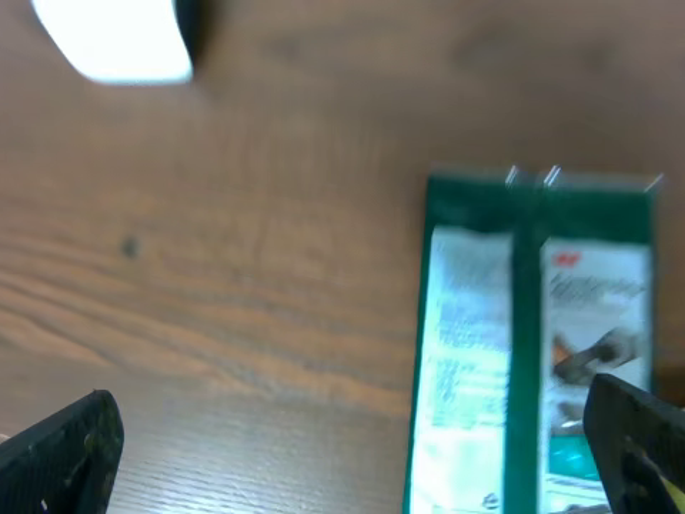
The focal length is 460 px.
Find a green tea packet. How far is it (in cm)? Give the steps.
Position in the image: (537, 294)
Opposite edges: (418, 336), (651, 353)
Apparent size = sqrt((651 - 418)^2 + (353 - 336)^2) = 234 px
Physical size ≈ 13.3 cm
Depth = focal length * physical size / apparent size = 460 * 13.3 / 234 = 26.1 cm
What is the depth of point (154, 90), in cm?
33.9
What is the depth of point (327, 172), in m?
0.318
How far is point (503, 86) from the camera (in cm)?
32.8
